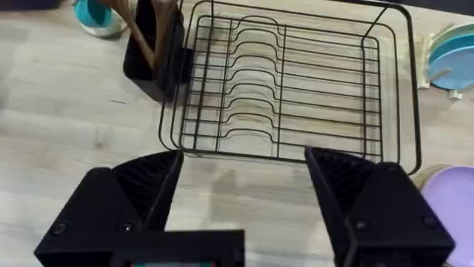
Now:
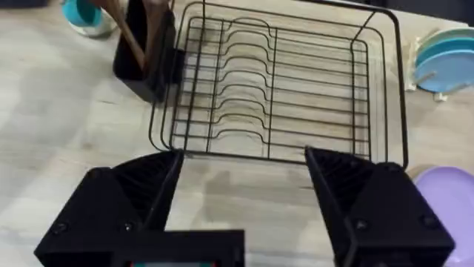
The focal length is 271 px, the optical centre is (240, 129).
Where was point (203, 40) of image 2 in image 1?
[212, 39]
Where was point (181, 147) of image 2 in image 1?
[191, 146]
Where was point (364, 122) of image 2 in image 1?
[376, 120]
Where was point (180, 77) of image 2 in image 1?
[189, 76]
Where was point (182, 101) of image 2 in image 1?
[191, 100]
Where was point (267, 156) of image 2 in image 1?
[277, 156]
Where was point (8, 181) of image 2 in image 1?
[23, 179]
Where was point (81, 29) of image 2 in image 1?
[93, 30]
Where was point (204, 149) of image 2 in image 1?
[213, 148]
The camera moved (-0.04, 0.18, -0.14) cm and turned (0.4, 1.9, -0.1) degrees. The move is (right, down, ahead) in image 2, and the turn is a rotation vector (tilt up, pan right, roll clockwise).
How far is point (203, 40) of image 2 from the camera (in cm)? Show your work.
In image 1: (212, 39)
Lens distortion: small
With the camera's turn undone = (212, 39) rotated by (-0.4, -1.9, 0.1) degrees = (203, 41)
Shift in y = 41 − 40 = 1 px, too small to triangulate
Estimated depth ≈ 54.3 cm
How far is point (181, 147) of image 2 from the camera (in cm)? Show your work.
In image 1: (191, 146)
Lens distortion: small
With the camera's turn undone = (191, 146) rotated by (-0.4, -1.9, 0.1) degrees = (182, 148)
Shift in x = 182 − 181 = 1 px, too small to triangulate
Estimated depth ≈ 48.5 cm
